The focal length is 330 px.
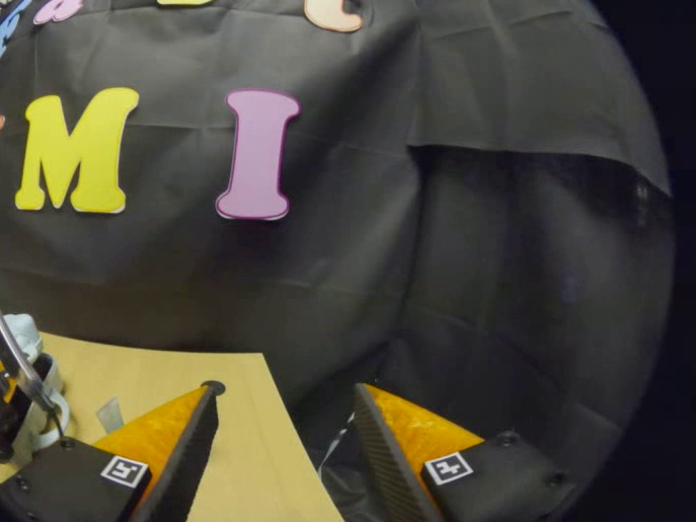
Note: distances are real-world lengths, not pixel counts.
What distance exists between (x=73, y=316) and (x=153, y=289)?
0.233 m

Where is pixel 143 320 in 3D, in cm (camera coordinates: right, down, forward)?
(-47.4, 15.9, 66.5)

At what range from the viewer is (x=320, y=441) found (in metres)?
1.028

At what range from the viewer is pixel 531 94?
589mm

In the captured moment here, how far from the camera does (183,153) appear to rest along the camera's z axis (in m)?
0.613

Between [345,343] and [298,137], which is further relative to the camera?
[345,343]

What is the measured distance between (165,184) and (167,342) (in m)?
0.428

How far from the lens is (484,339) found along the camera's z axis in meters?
0.764

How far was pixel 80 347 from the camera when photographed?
1.939ft

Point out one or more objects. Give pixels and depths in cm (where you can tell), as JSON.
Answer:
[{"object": "black cloth wall", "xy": [264, 282], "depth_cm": 77.7}, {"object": "suitcase", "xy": [27, 334]}]

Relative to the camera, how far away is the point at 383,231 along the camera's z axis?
898 mm

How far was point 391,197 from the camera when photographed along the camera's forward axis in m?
0.895

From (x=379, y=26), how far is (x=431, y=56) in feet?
0.585

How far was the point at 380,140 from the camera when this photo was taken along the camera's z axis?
84.2 centimetres

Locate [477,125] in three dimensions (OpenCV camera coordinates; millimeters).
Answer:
(341, -379, 733)

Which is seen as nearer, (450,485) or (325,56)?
(450,485)

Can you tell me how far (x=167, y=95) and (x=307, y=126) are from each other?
331mm

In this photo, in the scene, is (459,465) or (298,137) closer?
(459,465)
